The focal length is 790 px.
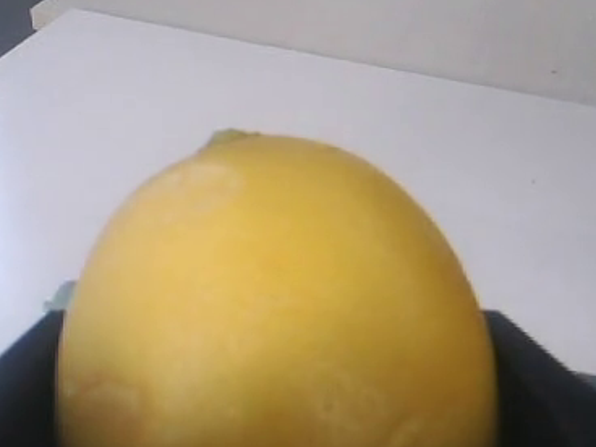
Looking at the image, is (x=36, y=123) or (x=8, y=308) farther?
(x=36, y=123)

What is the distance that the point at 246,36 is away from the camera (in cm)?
82.2

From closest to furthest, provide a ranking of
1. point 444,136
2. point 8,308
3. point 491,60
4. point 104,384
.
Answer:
1. point 104,384
2. point 8,308
3. point 444,136
4. point 491,60

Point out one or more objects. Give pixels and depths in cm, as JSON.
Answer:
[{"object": "lemon", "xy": [279, 360], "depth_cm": 8.3}]

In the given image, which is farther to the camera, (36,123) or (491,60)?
(491,60)

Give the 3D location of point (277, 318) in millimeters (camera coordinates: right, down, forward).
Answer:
(-2, 10, 84)

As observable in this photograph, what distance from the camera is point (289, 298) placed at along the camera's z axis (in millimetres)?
85

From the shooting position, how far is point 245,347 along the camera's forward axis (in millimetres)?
84

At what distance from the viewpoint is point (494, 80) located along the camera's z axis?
29.34 inches

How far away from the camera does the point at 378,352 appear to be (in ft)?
0.28

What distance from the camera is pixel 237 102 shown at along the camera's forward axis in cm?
69.4

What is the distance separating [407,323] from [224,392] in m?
0.02

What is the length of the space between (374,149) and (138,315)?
1.827ft

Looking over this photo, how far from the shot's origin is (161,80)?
28.75 inches

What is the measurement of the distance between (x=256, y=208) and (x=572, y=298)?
44.9 centimetres

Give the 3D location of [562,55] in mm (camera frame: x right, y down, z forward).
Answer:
(258, -164, 784)

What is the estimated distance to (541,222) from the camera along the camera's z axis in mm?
561
